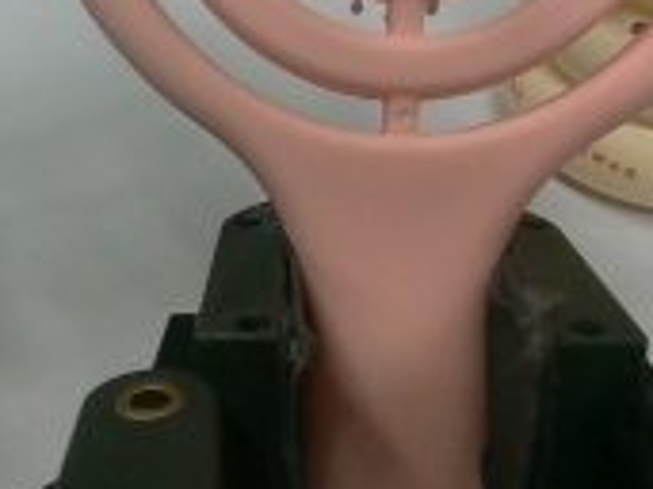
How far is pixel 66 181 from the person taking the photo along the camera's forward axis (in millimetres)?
254

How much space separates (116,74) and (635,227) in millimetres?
179

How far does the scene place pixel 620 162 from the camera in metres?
0.24

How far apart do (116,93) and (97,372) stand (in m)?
0.11

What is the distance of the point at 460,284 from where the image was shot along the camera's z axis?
8.2 cm

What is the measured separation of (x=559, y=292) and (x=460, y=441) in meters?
0.02

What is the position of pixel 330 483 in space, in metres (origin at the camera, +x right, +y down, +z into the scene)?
(0.000, 0.025, 0.087)

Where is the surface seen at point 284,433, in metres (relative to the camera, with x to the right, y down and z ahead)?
(-0.004, 0.017, 0.075)

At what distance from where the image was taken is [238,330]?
74mm

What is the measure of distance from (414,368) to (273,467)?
1.8 centimetres

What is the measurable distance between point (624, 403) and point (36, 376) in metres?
0.17

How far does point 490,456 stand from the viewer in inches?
3.40

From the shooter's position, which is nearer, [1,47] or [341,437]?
[341,437]

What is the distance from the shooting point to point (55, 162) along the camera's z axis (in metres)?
0.26

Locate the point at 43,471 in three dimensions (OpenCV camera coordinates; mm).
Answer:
(-67, 53, 194)

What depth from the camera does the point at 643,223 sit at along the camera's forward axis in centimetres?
25.6

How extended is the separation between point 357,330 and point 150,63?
0.03 meters

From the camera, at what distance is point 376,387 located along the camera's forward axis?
0.276ft

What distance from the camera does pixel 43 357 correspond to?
8.40 inches
